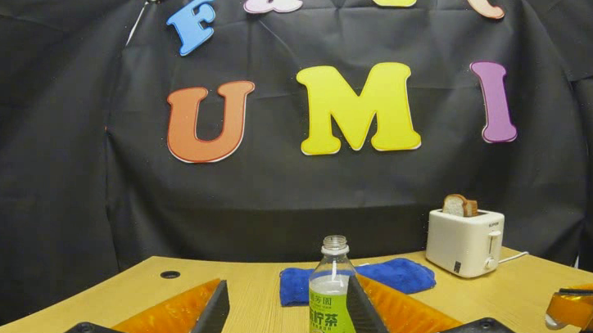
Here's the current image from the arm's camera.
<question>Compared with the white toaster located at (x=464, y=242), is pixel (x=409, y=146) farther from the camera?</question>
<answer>yep</answer>
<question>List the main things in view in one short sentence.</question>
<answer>A bottle with a green label, a blue cloth and a white toaster holding bread are on a wooden table, with colourful letters on a black backdrop behind and orange gripper fingers in front.</answer>
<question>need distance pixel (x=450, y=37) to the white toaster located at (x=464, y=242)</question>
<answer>Estimated: 70.7 cm.</answer>
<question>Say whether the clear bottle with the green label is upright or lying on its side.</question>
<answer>Upright</answer>
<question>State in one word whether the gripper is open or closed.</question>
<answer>Open</answer>
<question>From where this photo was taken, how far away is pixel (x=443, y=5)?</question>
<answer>Its depth is about 64.4 cm.</answer>
